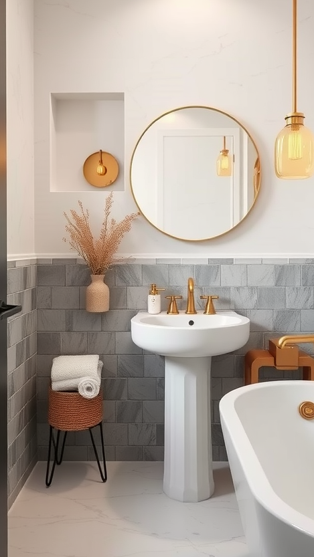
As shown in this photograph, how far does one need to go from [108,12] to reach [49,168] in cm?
94

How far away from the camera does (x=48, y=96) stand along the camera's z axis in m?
3.01

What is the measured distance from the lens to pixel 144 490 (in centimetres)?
272

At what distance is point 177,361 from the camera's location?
2.63 meters

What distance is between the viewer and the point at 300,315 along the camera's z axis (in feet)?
9.97

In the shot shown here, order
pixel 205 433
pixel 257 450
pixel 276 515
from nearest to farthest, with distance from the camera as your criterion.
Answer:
pixel 276 515, pixel 257 450, pixel 205 433

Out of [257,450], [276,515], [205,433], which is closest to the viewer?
[276,515]

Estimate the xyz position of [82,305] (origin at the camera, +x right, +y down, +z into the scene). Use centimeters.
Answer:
(-43, 16, 306)

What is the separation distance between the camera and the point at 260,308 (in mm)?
3040

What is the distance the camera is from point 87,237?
9.60 feet

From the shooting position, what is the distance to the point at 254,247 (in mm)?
3035

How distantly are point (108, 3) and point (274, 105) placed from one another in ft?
3.62

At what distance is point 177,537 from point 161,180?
5.95ft

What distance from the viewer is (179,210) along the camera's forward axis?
2999 millimetres

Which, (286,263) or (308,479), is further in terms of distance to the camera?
(286,263)

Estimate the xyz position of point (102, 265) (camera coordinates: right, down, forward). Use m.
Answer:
(-0.30, -0.07, 2.94)

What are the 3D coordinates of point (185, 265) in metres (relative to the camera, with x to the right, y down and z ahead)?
(0.16, -0.07, 3.03)

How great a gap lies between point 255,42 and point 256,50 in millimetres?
45

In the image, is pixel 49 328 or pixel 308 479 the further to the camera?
pixel 49 328

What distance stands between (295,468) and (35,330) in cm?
159

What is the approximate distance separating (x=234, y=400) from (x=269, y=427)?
0.30 meters

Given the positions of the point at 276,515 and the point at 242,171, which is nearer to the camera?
the point at 276,515

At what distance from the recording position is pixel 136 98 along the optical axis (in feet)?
9.85
